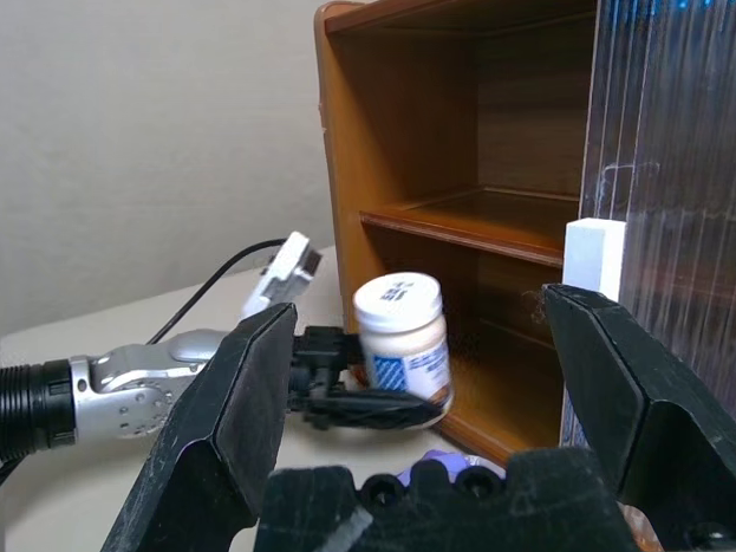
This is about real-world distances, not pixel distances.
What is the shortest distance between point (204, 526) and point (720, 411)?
74mm

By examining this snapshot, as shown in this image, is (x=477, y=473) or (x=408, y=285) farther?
(x=408, y=285)

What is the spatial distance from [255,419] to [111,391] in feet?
0.791

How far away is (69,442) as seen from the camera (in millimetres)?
275

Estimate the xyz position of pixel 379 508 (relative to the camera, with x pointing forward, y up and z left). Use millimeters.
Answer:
(58, -29, -2)

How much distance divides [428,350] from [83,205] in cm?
83.7

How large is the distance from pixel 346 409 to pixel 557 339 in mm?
218

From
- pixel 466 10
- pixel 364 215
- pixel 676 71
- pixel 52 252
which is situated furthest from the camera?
pixel 52 252

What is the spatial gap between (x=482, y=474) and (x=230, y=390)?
3.9 centimetres

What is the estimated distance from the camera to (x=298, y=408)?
0.313 m

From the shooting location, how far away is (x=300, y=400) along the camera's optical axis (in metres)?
0.311

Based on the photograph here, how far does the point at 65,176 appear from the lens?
84.8 centimetres

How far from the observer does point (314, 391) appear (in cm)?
30.9

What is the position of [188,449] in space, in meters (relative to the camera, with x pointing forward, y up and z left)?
(0.064, -0.024, 0.025)

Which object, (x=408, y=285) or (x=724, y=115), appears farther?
(x=408, y=285)

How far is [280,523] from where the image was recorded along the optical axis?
56 mm

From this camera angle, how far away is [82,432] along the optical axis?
273 mm

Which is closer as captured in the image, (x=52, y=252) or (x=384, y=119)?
(x=384, y=119)

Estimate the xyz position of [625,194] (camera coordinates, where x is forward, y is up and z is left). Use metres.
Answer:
(0.199, 0.035, -0.110)

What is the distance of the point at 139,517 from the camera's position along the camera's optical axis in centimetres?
5.7

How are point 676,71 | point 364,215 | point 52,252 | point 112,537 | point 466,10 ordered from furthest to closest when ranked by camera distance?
point 52,252, point 364,215, point 466,10, point 676,71, point 112,537

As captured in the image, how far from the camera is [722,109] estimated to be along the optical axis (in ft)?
0.572

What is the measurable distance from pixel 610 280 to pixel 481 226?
99mm
